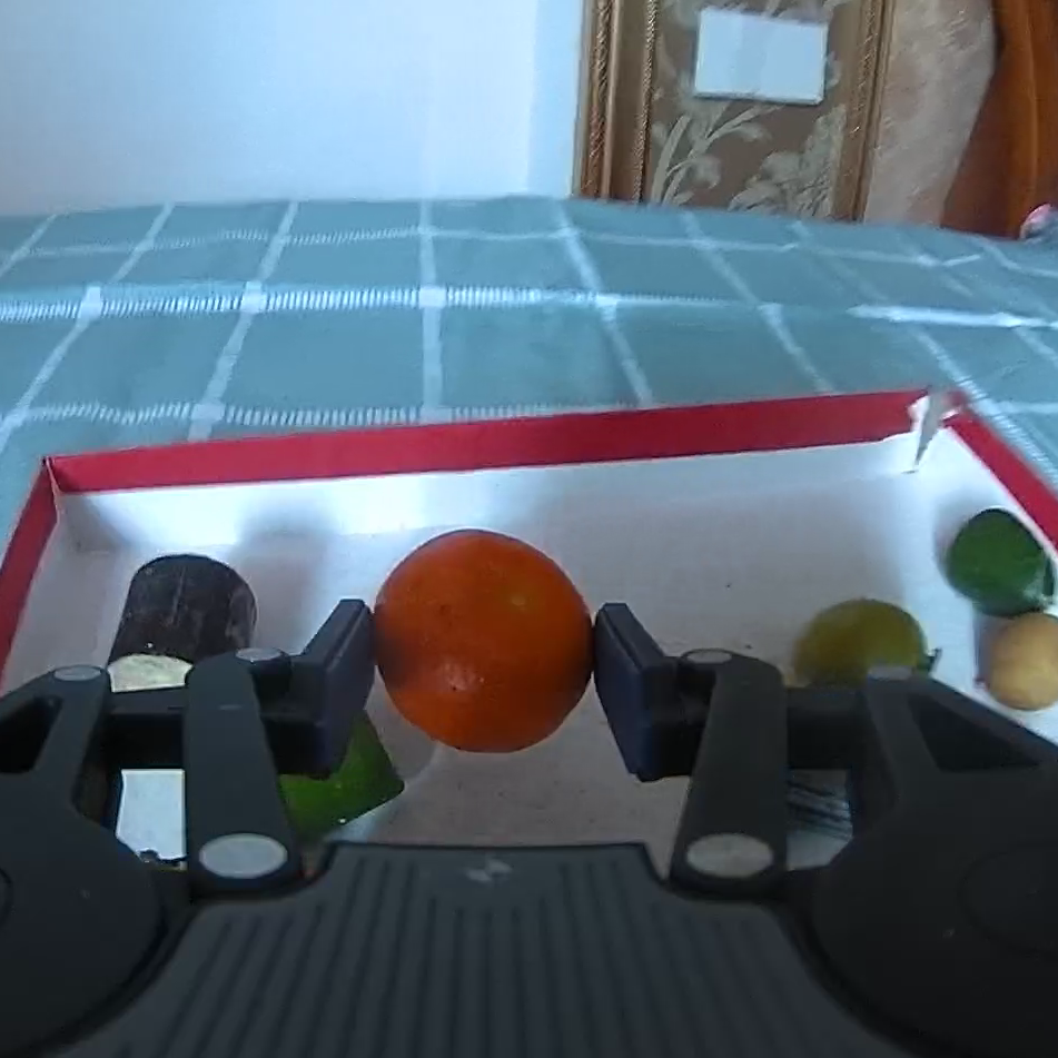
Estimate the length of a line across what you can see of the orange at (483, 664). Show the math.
Real size ≈ 3.9 cm
Endpoints: (483, 531), (483, 751)
Size in pixels = 751 − 531 = 220 px
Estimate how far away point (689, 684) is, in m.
0.10
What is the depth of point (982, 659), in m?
0.21
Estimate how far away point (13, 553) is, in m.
0.19
